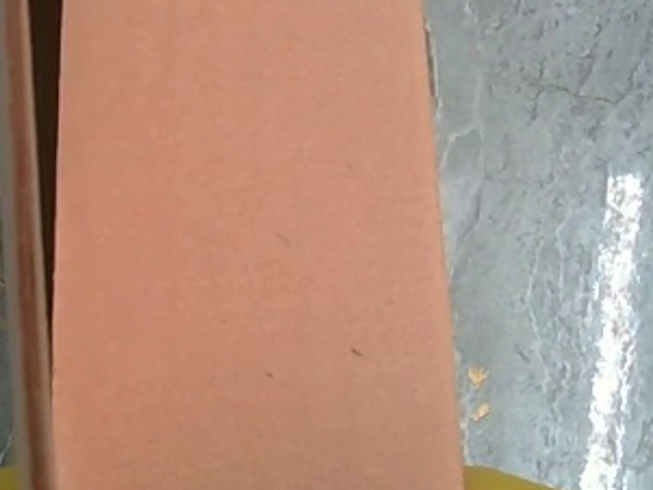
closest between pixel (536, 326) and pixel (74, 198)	Pixel (74, 198).
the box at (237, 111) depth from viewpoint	8.2cm.
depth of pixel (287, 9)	8.6cm.
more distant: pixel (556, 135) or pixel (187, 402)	Pixel (556, 135).
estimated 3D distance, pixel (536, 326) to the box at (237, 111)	13.1cm.
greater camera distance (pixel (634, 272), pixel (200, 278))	Pixel (634, 272).
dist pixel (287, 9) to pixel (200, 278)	2.9cm.
